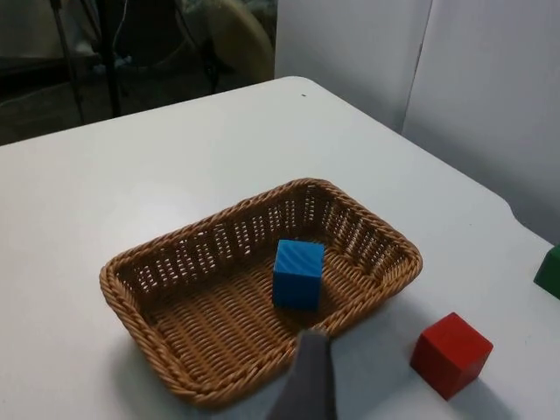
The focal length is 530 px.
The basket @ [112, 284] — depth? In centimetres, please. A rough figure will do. 50
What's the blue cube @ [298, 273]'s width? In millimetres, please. 47
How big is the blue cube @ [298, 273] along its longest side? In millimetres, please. 72
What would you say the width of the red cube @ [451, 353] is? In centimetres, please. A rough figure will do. 7
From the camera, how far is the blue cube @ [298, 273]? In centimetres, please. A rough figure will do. 53
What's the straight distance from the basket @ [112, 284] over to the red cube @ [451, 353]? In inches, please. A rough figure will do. 13
